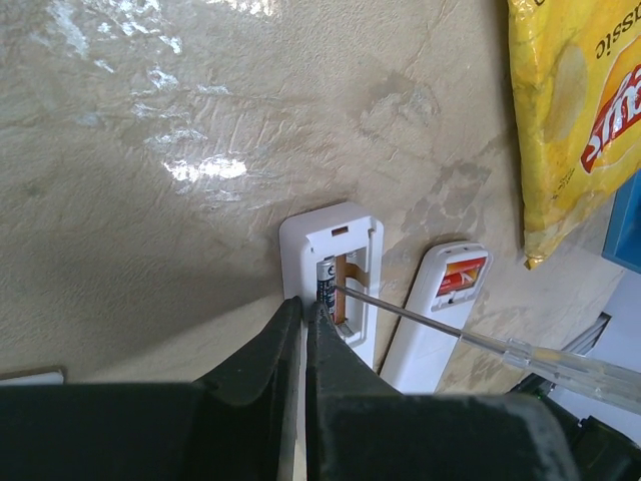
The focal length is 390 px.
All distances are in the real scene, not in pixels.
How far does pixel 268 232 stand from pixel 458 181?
11.3 cm

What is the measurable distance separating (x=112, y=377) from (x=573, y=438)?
0.56m

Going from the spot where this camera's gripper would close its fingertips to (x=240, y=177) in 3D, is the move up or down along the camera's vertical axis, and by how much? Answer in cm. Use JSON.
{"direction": "up", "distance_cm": 4.5}

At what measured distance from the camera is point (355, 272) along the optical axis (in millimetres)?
160

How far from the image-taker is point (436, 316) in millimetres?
221

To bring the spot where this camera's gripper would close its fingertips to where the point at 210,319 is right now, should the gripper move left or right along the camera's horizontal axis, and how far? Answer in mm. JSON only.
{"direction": "left", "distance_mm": 35}

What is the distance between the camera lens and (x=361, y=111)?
143 millimetres

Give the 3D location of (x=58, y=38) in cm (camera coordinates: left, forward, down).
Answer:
(5.8, 8.3, -4.4)

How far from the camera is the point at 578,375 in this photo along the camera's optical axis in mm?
120

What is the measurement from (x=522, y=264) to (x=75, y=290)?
12.32 inches

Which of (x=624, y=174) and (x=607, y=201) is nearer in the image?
(x=624, y=174)

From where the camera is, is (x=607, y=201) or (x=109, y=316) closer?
(x=109, y=316)

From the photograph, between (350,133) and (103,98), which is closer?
(103,98)

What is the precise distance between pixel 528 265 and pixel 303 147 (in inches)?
9.42

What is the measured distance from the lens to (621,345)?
700 millimetres

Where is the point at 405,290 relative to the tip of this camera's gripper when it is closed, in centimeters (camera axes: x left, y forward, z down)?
(-5.2, 7.3, 0.2)

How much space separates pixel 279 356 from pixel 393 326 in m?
0.15

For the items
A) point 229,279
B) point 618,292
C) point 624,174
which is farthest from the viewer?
point 618,292

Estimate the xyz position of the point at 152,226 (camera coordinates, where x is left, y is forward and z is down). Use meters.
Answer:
(0.051, 0.114, -0.005)

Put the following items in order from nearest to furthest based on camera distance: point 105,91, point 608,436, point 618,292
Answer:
1. point 105,91
2. point 608,436
3. point 618,292

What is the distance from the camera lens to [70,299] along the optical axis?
0.11 metres

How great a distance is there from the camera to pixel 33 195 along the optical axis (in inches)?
3.65

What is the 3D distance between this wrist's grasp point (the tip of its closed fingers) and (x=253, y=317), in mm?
24

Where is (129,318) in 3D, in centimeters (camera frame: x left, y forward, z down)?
(6.3, 12.3, 2.4)

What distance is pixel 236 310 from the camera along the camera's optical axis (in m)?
0.15

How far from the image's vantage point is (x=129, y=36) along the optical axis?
0.09m

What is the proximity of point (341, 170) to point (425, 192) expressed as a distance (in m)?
0.06
